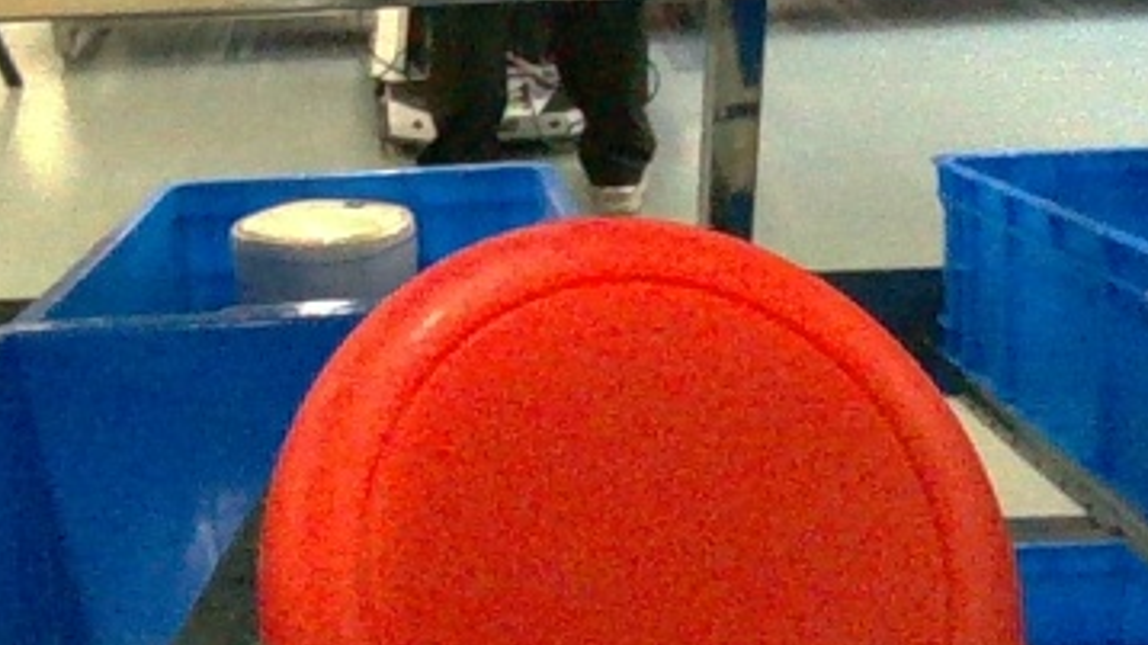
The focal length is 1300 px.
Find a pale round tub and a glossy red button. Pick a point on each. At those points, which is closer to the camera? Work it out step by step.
Pale round tub: at (328, 242), depth ~ 95.5 cm
Glossy red button: at (642, 598), depth ~ 6.3 cm
Compare the depths: 6.3 < 95.5
Answer: glossy red button
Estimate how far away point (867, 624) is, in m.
0.06
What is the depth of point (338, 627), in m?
0.06
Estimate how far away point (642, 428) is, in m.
0.07
